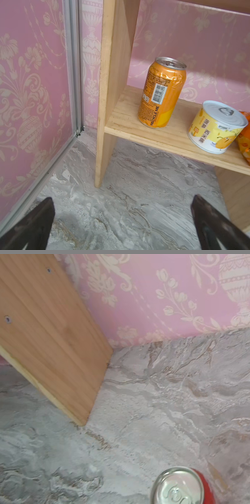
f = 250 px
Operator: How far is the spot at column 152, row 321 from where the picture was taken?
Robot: 56.5 cm
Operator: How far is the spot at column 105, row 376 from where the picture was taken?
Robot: 58.3 cm
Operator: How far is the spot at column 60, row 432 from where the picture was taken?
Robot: 53.5 cm
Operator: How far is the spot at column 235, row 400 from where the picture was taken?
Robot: 38.9 cm
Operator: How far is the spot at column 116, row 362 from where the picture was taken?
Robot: 59.8 cm
